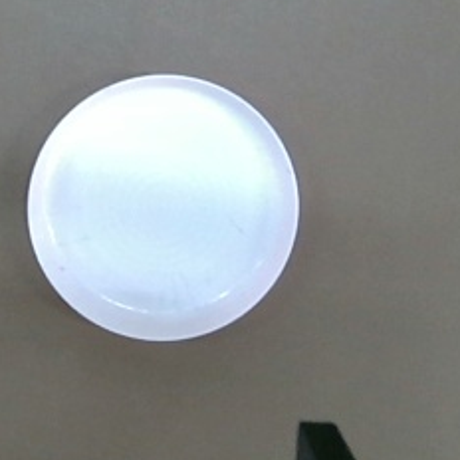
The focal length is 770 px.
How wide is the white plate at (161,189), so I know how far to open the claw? The white plate at (161,189) is roughly 18.7 centimeters across.
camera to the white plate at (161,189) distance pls The range from the camera to the white plate at (161,189) is 53.6 centimeters.
